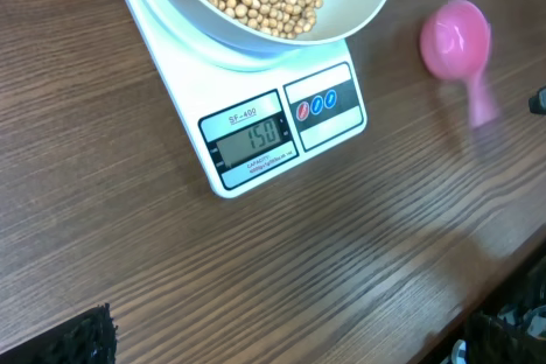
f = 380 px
Prompt: How far off is the pink scoop from whoever took this picture (mm)?
Response: 371 mm

Prompt: What's the depth of the thin pink handle in this frame (mm)?
Response: 435 mm

Prompt: Which way should I jog the tool to line it up with the pink scoop, left or right?
Response: Right

